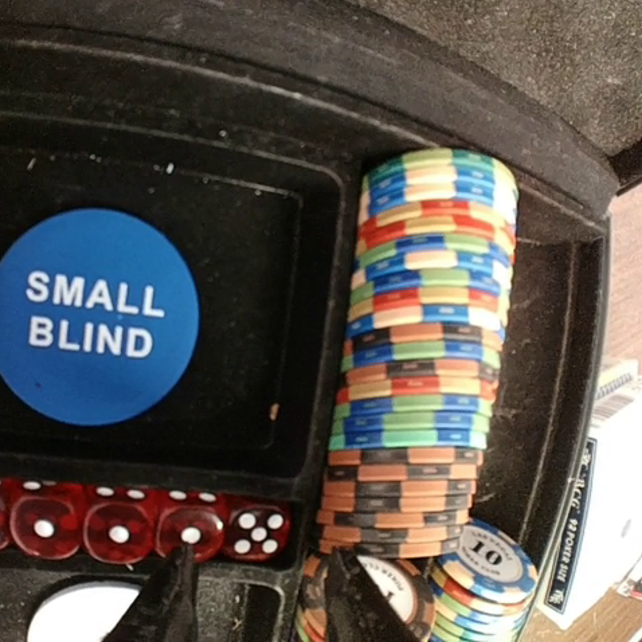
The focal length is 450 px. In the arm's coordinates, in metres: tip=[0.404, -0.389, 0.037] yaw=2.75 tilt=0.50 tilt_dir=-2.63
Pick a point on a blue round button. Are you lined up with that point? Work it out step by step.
Blue round button: at (93, 305)
Where the gripper would land: (253, 556)
Gap right in the picture ≈ -0.034 m
Gap up in the picture ≈ 0.058 m
Picture right, in the arm's axes = (cos(yaw), sin(yaw)) = (cos(2.75), sin(2.75)) = (-0.924, 0.382)
Picture up, in the arm's axes = (-sin(yaw), cos(yaw)) = (-0.382, -0.924)
Move = gap right * picture right + gap up * picture up = -0.034 * (-0.924, 0.382) + 0.058 * (-0.382, -0.924) = (0.009, -0.067) m
Goal = tip + move = (0.404, -0.389) + (0.009, -0.067) = (0.413, -0.456) m
Distance to move = sqrt(0.009^2 + (-0.067)^2) = 0.068 m
Lined up (within 0.02 m)? 0.068 >= 0.02, so no
